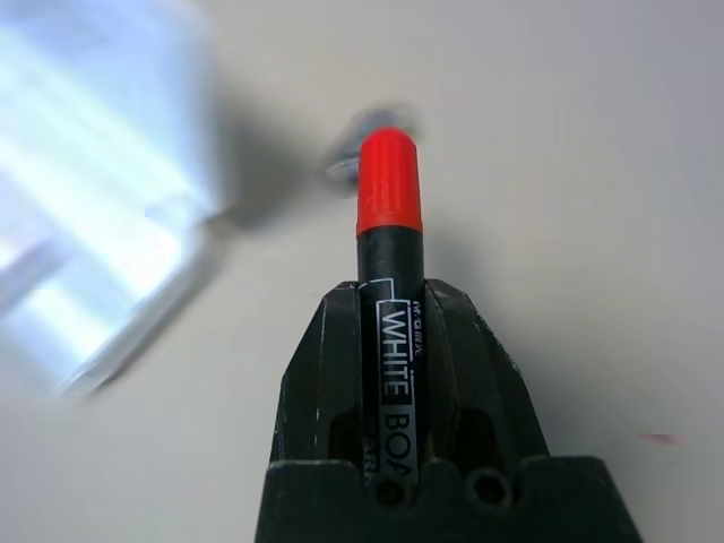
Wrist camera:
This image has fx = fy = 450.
In camera coordinates, the black label at (x=390, y=273) has a depth of 11 centimetres.
The distance from the camera to pixel (x=460, y=105) is 23 centimetres.
The estimated depth of pixel (x=135, y=501) from the camera is 17 centimetres.
